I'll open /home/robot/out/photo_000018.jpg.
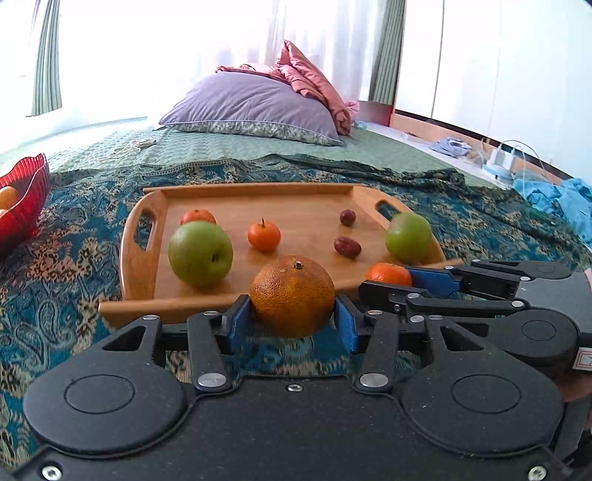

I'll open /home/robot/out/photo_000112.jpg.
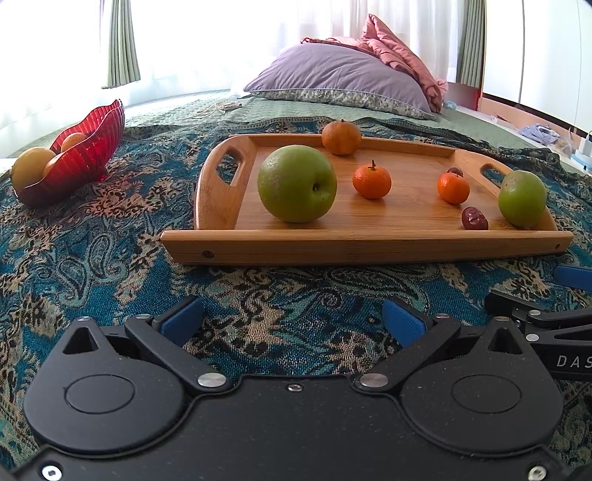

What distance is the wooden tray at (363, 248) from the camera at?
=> About 16.8 cm from the camera.
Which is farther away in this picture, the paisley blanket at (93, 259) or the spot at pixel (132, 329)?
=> I think the paisley blanket at (93, 259).
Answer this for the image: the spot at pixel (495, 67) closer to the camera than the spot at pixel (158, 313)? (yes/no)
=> no
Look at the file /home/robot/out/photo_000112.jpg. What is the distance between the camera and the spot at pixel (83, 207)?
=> Its depth is about 24.3 cm.
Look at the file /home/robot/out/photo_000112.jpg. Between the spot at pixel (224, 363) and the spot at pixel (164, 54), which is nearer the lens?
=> Pretty sure it's the spot at pixel (224, 363).
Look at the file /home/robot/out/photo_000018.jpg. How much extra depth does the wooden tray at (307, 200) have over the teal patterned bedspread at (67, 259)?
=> by 19.6 cm
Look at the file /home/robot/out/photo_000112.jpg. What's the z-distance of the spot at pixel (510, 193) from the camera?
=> About 20.2 cm from the camera.
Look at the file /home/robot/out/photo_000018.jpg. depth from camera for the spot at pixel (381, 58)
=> About 155.8 cm.
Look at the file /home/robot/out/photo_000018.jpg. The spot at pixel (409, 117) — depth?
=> The camera is 154.5 cm from the spot at pixel (409, 117).
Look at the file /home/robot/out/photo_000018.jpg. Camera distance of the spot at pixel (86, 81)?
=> 108.8 cm or so.
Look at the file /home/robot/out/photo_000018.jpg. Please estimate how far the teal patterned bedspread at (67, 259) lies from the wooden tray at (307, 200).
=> My estimate is 35.6 cm.
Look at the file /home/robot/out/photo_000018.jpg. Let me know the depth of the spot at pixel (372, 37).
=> Approximately 149.3 cm.
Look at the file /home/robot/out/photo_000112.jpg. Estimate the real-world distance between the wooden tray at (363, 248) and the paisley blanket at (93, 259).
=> Close to 20.4 cm.
